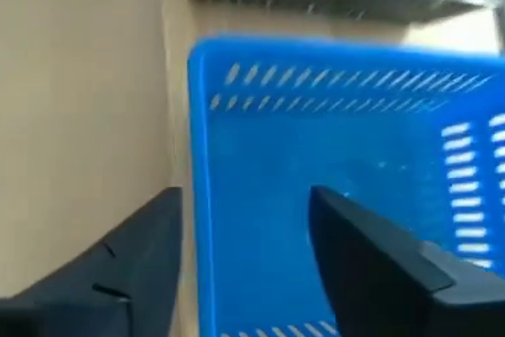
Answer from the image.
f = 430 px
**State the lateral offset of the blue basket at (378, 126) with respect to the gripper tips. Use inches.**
Maybe 3.2 in right.

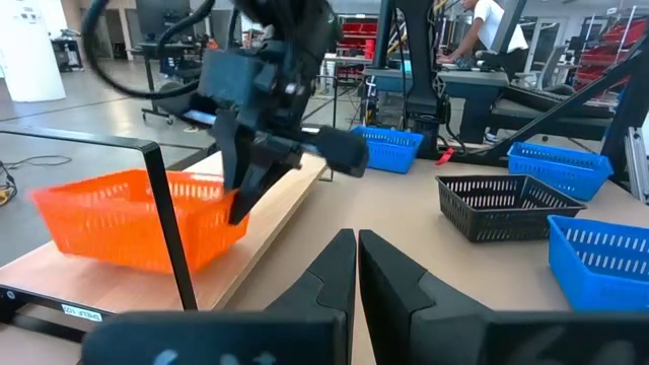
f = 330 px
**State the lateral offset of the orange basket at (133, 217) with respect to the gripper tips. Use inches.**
Maybe 5.8 in left.

